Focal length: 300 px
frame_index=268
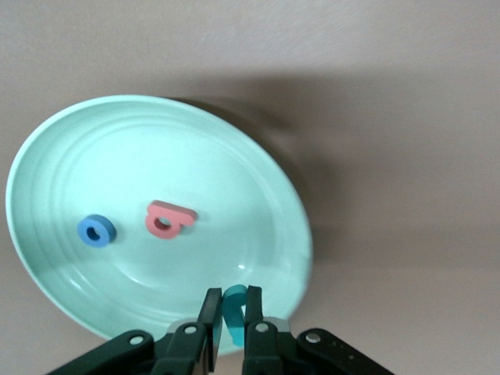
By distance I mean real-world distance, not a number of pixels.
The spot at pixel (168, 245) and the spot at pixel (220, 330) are 3.5 in apart.
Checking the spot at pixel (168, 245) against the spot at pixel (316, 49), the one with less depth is the spot at pixel (316, 49).
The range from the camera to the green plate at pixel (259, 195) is 7.8 in.
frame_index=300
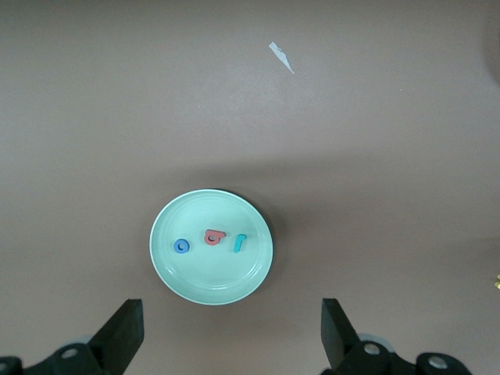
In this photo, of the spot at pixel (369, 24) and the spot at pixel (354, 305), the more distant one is the spot at pixel (354, 305).
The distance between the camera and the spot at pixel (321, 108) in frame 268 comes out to 7.0 in.
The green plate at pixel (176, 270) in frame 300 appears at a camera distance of 20.3 in.
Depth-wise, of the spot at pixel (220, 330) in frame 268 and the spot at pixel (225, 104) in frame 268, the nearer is the spot at pixel (220, 330) in frame 268.
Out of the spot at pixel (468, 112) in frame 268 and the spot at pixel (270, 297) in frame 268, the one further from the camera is the spot at pixel (270, 297) in frame 268.
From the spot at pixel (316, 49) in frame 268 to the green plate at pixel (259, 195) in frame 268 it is 3.6 in.
